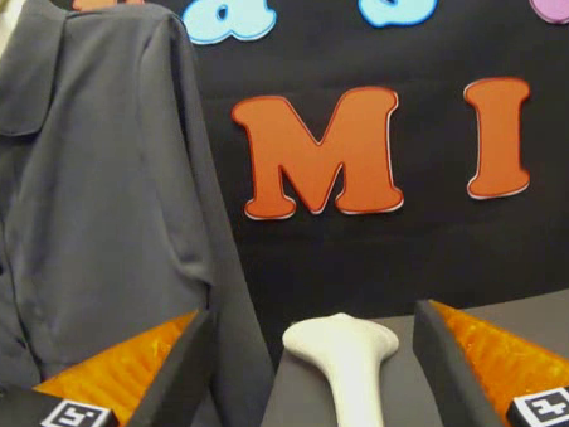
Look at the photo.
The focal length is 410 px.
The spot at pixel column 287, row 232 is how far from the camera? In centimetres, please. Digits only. 107.5
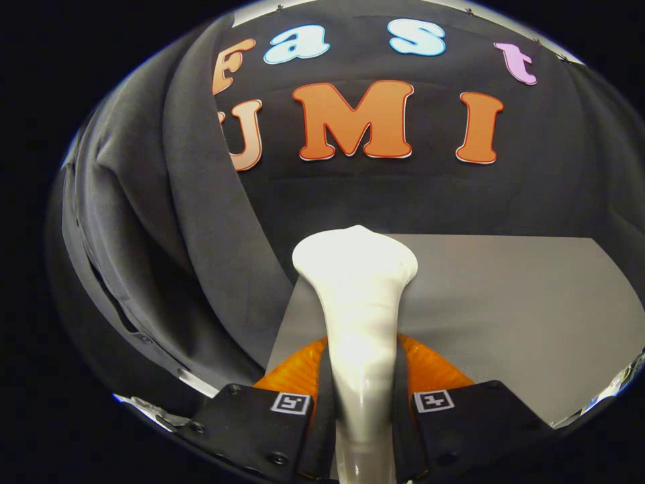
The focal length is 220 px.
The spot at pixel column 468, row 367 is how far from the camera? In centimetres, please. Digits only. 13.0
